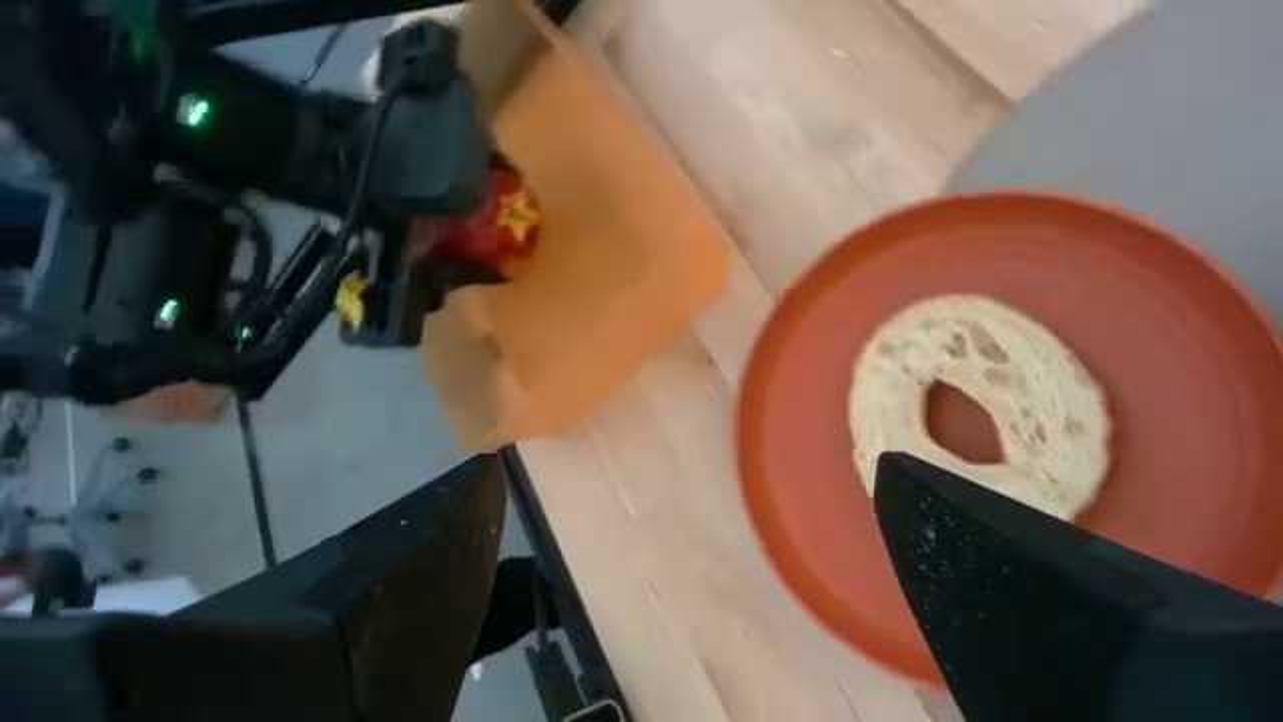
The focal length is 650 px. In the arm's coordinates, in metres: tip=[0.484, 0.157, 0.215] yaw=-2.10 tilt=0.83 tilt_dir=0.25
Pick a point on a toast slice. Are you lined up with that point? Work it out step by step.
Toast slice: pixel (985, 410)
Where the gripper would land, going straight down: (968, 485)
Error right in the image: about 0.012 m
Error up in the image: about 0.030 m
Image right, in the arm's axes = (cos(yaw), sin(yaw)) = (cos(-2.10), sin(-2.10)) = (-0.505, -0.863)
Image up, in the arm's axes = (-sin(yaw), cos(yaw)) = (0.863, -0.505)
Move = error right * image right + error up * image up = 0.012 * (-0.505, -0.863) + 0.030 * (0.863, -0.505) = (0.020, -0.026) m
New position = tip + move = (0.484, 0.157) + (0.020, -0.026) = (0.504, 0.131) m
Length of the move = sqrt(0.020^2 + (-0.026)^2) = 0.033 m
Lined up (within 0.02 m)? 0.033 >= 0.02, so no
